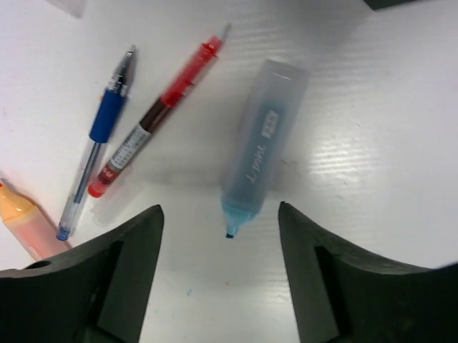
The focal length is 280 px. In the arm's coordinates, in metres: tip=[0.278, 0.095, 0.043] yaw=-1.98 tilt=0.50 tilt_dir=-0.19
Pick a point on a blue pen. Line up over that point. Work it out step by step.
Blue pen: at (113, 99)
Going straight down, the gripper lands at: (222, 202)
Error right in the image ≈ -0.055 m
Error up in the image ≈ 0.056 m
Image right, in the arm's axes = (cos(yaw), sin(yaw)) = (cos(-1.98), sin(-1.98)) = (-0.398, -0.917)
Image up, in the arm's axes = (-sin(yaw), cos(yaw)) = (0.917, -0.398)
Move = error right × image right + error up × image up = -0.055 × (-0.398, -0.917) + 0.056 × (0.917, -0.398) = (0.073, 0.028) m
Goal = tip + move = (0.278, 0.095) + (0.073, 0.028) = (0.351, 0.123) m
Length of the move = √(0.073² + 0.028²) = 0.078 m
Lined up before moving (within 0.02 m)? 0.078 ≥ 0.02, so no
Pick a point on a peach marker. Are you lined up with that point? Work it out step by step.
Peach marker: at (21, 216)
Going straight down, the gripper lands at: (222, 202)
Error right in the image ≈ -0.130 m
Error up in the image ≈ -0.017 m
Image right, in the arm's axes = (cos(yaw), sin(yaw)) = (cos(-1.98), sin(-1.98)) = (-0.398, -0.917)
Image up, in the arm's axes = (-sin(yaw), cos(yaw)) = (0.917, -0.398)
Move = error right × image right + error up × image up = -0.130 × (-0.398, -0.917) + (-0.017) × (0.917, -0.398) = (0.036, 0.126) m
Goal = tip + move = (0.278, 0.095) + (0.036, 0.126) = (0.314, 0.221) m
Length of the move = √(0.036² + 0.126²) = 0.131 m
Lined up (within 0.02 m)? 0.131 ≥ 0.02, so no
